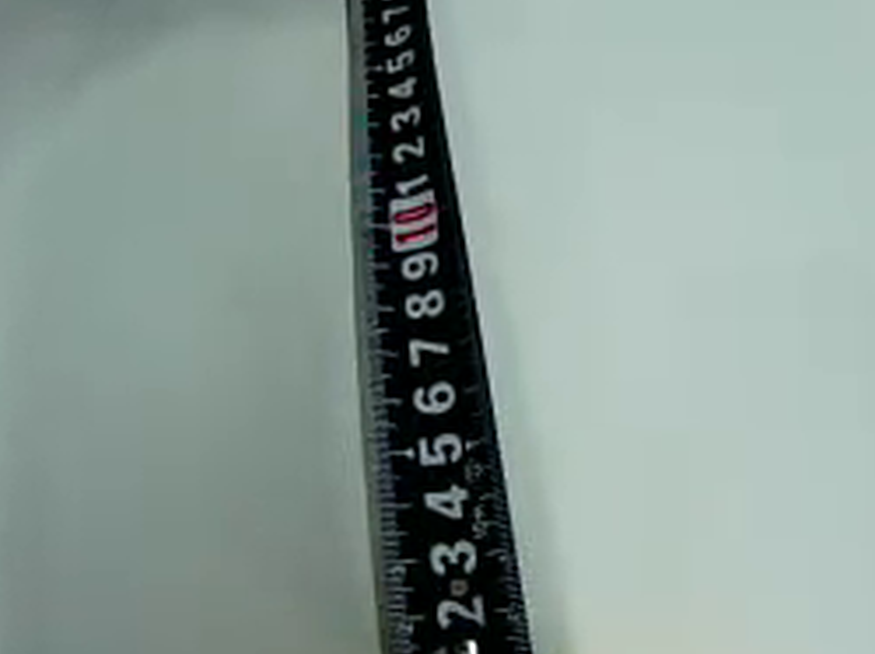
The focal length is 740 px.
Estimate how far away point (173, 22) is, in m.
0.21
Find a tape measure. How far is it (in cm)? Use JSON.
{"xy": [449, 592], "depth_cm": 12.0}
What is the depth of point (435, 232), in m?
0.15
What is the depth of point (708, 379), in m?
0.15
